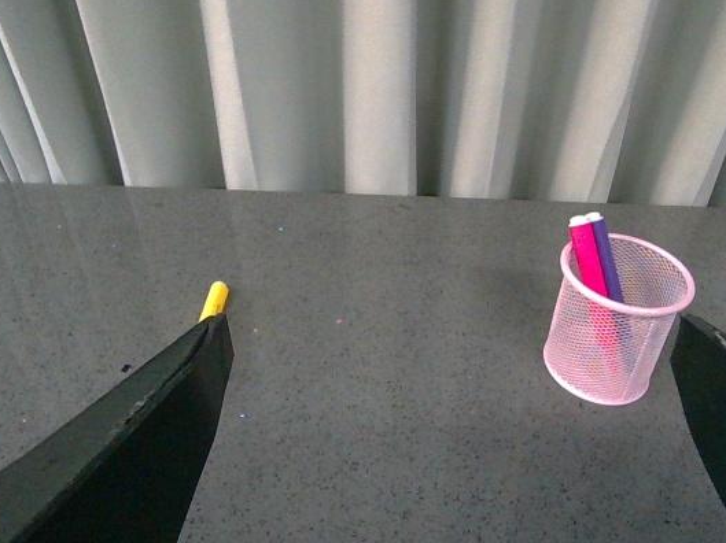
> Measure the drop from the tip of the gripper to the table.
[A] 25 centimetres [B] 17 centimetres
A
